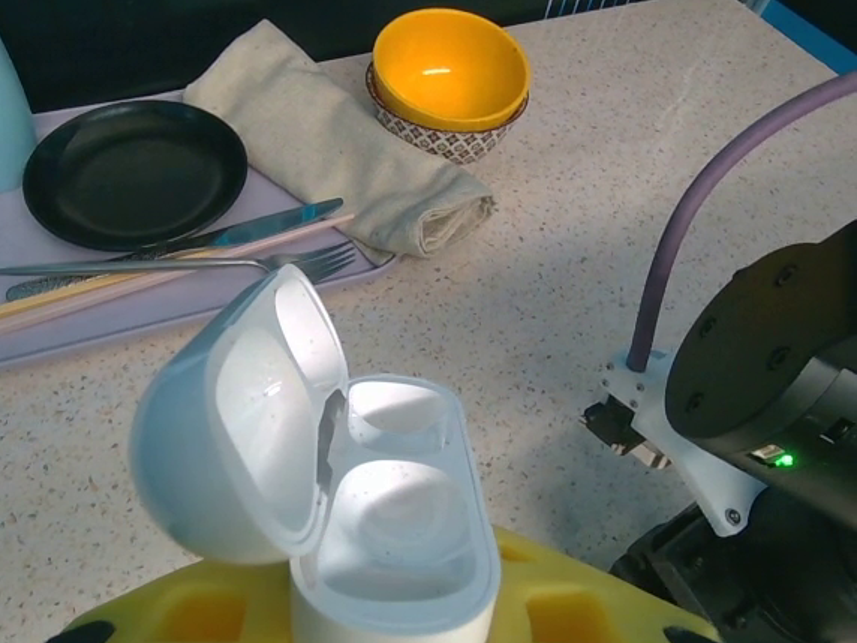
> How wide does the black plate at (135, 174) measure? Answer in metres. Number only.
0.150
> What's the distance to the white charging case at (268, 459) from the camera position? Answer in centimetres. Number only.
6.3
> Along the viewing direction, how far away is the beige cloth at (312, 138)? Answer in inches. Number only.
16.8
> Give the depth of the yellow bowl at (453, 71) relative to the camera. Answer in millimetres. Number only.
447
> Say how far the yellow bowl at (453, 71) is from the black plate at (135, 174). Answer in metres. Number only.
0.250
